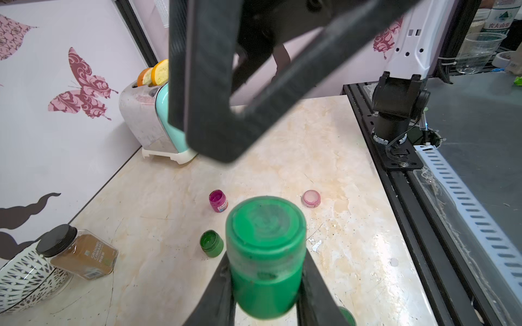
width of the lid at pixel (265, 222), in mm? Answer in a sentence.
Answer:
A grasp on the lid at pixel (265, 222) requires a jaw opening of about 31mm.
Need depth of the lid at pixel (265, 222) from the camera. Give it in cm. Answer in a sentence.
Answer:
From where the picture was taken, the lid at pixel (265, 222) is about 7.1cm away.
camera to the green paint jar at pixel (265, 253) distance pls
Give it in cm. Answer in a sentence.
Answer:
The green paint jar at pixel (265, 253) has a depth from the camera of 6.2cm.
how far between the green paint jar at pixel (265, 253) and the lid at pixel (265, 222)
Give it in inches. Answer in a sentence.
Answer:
The distance separating the green paint jar at pixel (265, 253) and the lid at pixel (265, 222) is roughly 0.4in.
